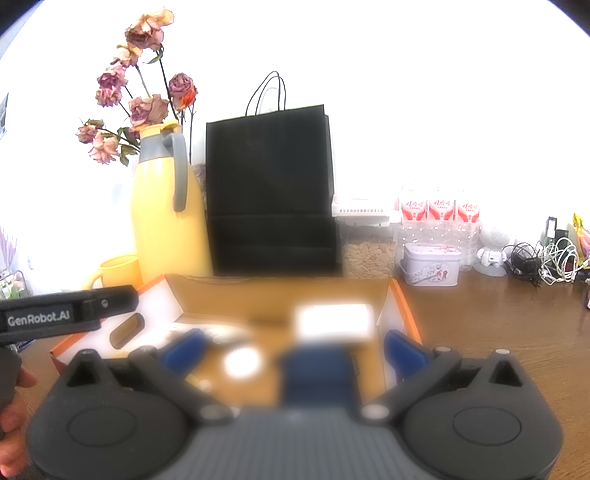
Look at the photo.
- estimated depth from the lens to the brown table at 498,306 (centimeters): 36.5
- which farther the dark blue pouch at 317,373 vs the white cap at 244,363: white cap
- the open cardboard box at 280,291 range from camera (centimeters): 35.7
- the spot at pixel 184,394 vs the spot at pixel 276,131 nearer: spot at pixel 184,394
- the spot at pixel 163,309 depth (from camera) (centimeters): 36.2
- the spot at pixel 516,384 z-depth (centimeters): 5.9
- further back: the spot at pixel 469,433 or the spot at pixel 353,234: spot at pixel 353,234
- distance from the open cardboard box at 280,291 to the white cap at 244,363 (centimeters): 11.7
